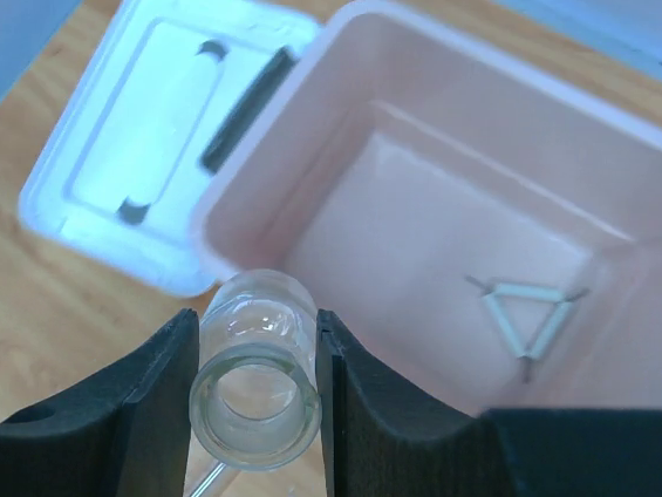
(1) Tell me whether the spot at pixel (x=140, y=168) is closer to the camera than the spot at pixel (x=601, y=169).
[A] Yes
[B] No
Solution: [B]
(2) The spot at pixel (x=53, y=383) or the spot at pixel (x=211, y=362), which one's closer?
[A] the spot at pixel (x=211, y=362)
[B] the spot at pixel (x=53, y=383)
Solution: [A]
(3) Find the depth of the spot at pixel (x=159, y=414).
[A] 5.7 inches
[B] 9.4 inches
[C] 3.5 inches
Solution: [C]
